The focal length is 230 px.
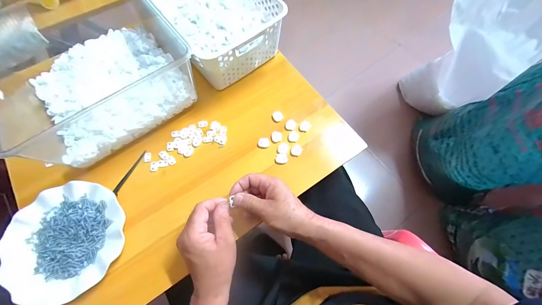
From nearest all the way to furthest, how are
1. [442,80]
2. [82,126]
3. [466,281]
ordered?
[466,281]
[82,126]
[442,80]

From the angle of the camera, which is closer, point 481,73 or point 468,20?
point 468,20

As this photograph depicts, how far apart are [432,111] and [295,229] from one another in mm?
899

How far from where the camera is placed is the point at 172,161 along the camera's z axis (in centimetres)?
44.8

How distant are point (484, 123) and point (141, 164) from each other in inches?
33.12

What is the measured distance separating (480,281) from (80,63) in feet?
2.491

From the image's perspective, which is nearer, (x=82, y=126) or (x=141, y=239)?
(x=141, y=239)

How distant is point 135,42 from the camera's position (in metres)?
0.505

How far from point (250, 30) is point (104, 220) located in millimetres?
441

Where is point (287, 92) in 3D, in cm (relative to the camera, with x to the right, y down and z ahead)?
(3.4, -12.8, 49.5)

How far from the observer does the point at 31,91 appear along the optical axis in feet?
1.555

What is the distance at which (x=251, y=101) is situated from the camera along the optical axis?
0.502 metres

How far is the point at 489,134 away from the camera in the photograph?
0.582m

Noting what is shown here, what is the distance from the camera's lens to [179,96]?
1.473 ft

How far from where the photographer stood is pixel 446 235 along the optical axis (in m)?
0.809

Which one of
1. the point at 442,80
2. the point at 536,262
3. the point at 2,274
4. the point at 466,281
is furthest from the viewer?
the point at 442,80

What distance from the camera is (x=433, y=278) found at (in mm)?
286

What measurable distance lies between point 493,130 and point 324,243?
562 millimetres

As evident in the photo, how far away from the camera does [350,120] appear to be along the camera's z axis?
4.107 feet

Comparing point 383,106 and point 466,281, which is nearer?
point 466,281

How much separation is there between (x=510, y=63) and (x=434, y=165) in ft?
1.132

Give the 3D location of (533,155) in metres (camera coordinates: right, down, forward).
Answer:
(0.559, 0.007, 0.495)

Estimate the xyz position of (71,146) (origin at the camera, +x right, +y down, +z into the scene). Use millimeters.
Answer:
(-373, -12, 435)
